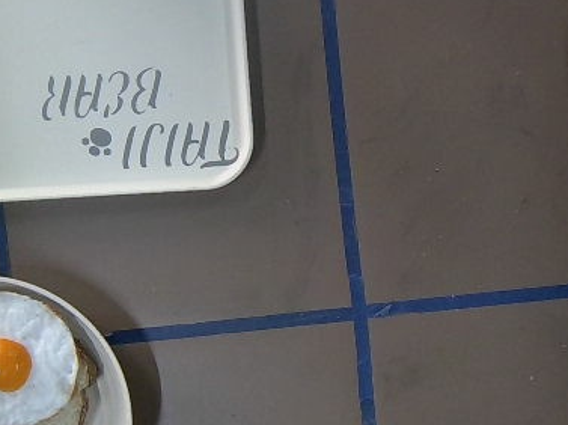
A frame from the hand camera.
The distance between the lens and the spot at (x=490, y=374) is 48 centimetres.
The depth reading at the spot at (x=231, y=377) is 50 centimetres.
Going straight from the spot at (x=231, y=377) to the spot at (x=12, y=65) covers 26 centimetres.
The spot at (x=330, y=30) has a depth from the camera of 49 centimetres.
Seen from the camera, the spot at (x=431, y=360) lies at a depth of 49 centimetres.
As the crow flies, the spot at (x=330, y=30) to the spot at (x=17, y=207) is 25 centimetres.
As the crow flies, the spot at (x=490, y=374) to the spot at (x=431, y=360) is 4 centimetres.
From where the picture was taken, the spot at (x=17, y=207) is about 51 centimetres away.
